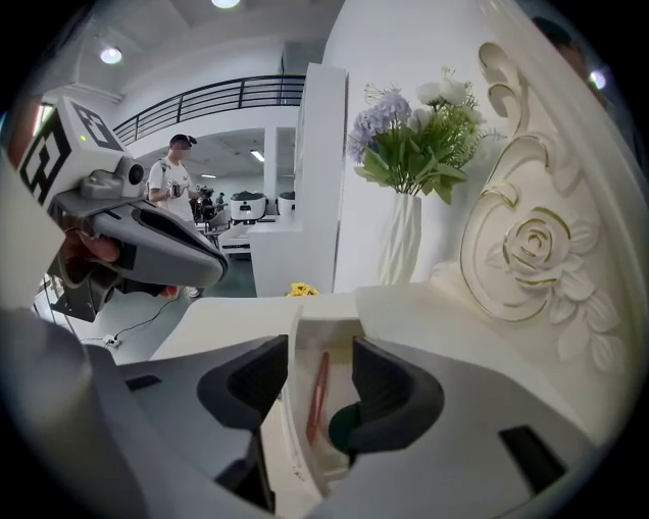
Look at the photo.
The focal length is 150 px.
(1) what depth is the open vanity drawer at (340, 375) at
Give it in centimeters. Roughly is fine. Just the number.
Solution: 15
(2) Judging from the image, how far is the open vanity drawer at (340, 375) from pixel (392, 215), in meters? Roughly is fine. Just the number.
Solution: 0.22
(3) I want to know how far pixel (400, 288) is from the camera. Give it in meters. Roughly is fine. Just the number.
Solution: 0.19
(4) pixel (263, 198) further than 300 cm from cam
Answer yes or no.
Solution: No
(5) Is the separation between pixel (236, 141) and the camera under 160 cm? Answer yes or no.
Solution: No
